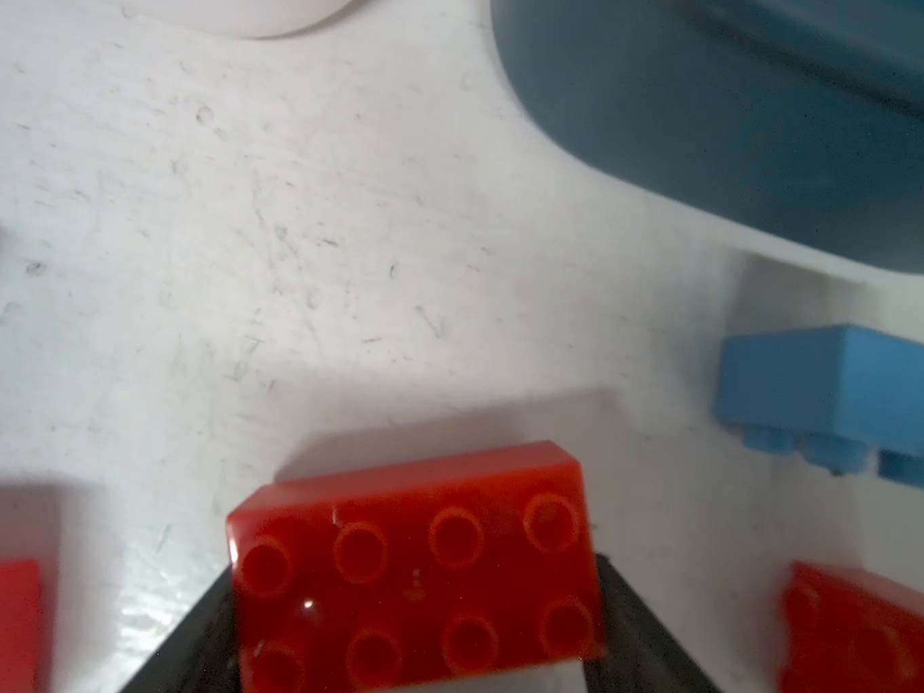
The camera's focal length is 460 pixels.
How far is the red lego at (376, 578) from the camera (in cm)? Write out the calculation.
Physical span: about 6.0 cm
Edges: (237, 600), (591, 546)
Span in pixels = sqrt((591 - 237)^2 + (600 - 546)^2) = 358 px
Depth = focal length * physical span / span in pixels = 460 * 6.0 / 358 = 7.7 cm
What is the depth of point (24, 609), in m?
0.090
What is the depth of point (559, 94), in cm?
9.2
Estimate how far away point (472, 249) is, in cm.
11.1
